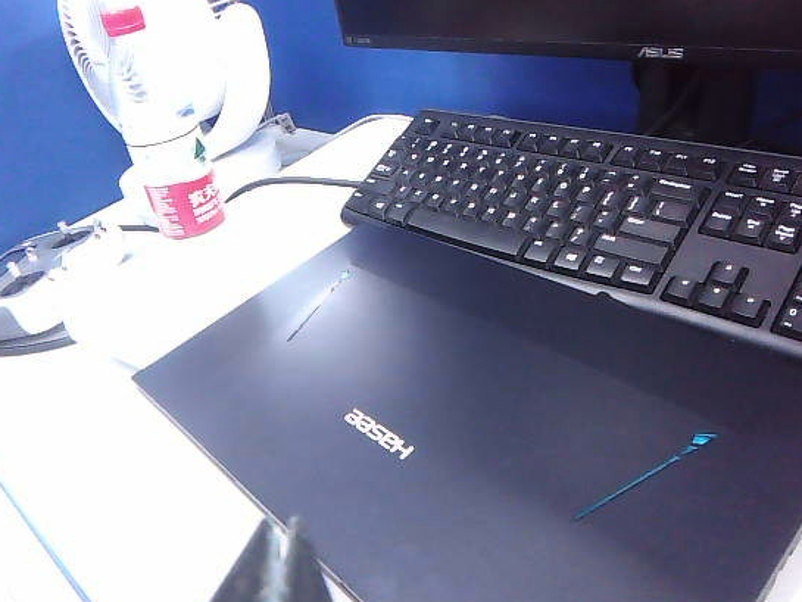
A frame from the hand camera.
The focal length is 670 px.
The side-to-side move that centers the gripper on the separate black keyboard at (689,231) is 0.23 m to the right.
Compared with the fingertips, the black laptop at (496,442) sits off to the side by 0.09 m to the right.
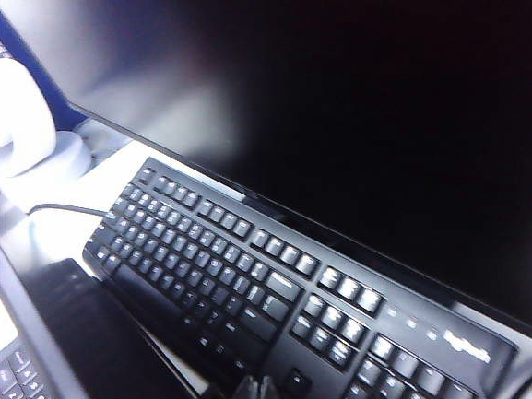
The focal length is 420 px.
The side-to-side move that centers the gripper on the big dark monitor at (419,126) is 0.05 m to the right.
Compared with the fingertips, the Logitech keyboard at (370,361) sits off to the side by 0.06 m to the right.
